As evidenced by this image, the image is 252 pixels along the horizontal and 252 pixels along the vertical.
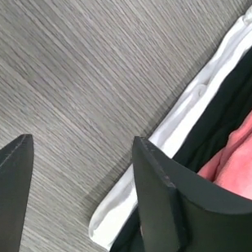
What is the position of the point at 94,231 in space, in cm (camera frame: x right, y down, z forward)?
(-2.3, 7.4, 23.1)

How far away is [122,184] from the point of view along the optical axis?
0.241 meters

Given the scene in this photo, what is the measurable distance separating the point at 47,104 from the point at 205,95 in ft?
0.381

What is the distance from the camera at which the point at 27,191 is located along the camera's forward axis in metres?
0.129

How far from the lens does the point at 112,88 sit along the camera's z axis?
225mm

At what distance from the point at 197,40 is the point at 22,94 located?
0.141m

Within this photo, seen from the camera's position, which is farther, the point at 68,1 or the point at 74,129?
the point at 74,129

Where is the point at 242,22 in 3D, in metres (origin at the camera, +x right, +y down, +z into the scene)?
(0.093, -0.083, 0.261)

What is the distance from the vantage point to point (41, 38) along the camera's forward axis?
0.619 feet

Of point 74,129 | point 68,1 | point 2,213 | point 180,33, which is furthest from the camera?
point 180,33

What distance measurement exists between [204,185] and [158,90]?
16.1 centimetres

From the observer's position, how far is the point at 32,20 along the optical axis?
0.183m

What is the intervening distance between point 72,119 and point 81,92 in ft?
0.063

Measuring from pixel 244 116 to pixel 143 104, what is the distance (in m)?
0.069

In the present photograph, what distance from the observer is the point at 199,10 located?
0.806 feet

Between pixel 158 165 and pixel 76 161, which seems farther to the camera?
pixel 76 161

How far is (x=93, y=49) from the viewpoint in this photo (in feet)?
0.686

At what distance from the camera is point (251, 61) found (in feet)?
0.798

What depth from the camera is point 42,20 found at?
0.186 m

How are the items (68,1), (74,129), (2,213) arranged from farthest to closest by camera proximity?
(74,129), (68,1), (2,213)

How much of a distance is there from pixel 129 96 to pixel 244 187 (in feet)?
0.314

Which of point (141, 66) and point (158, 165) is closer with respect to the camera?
point (158, 165)

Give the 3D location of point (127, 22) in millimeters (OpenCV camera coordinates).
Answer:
(1, -71, 217)
